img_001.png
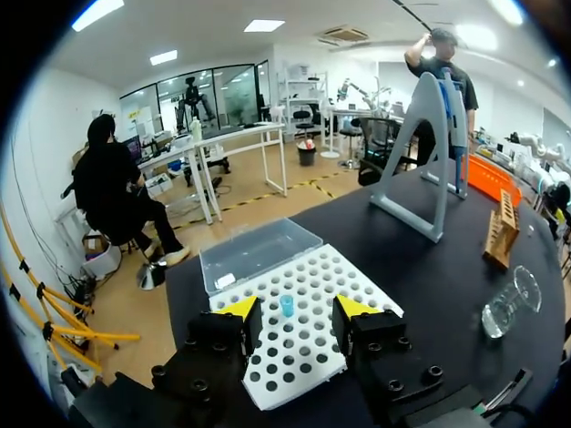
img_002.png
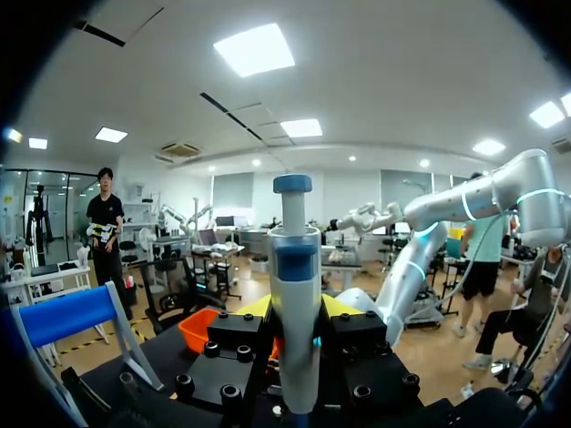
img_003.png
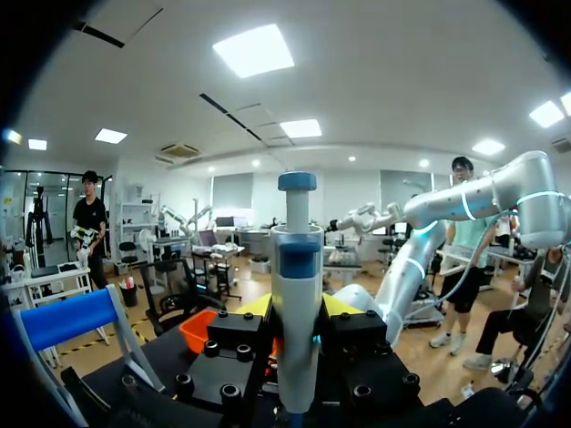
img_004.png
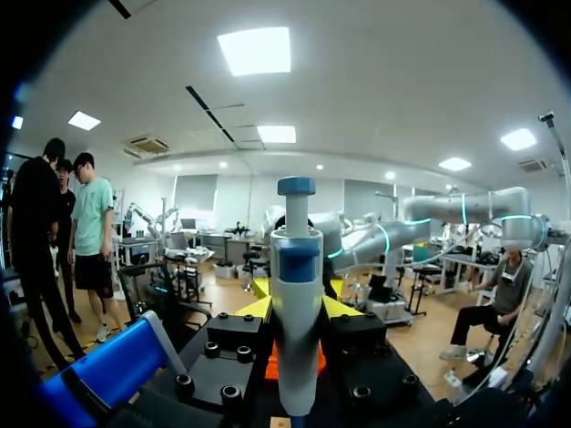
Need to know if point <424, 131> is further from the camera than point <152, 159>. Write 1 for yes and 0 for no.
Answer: 0
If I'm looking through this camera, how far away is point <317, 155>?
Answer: Around 372 cm.
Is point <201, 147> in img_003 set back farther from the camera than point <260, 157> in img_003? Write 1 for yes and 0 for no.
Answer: 0
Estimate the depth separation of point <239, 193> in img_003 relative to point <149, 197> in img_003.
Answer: It's 156 cm farther away.
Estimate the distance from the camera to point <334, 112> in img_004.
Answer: Roughly 227 cm from the viewpoint.
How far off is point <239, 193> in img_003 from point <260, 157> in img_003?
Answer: About 171 cm, straight-line.
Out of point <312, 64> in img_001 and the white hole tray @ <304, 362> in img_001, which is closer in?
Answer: That would be the white hole tray @ <304, 362> in img_001.
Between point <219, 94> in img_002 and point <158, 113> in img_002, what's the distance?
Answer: Estimated: 104 cm.
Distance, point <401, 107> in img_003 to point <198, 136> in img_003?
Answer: Straight line: 330 cm.
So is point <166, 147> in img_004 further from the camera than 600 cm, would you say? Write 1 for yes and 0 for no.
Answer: 0
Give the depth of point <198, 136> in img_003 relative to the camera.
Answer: About 308 cm from the camera.
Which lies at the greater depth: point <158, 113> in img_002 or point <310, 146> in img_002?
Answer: Point <310, 146> in img_002 is the more distant one.
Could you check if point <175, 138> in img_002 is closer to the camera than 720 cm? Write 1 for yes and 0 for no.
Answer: 1
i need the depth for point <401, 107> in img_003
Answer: Point <401, 107> in img_003 sits about 193 cm away.
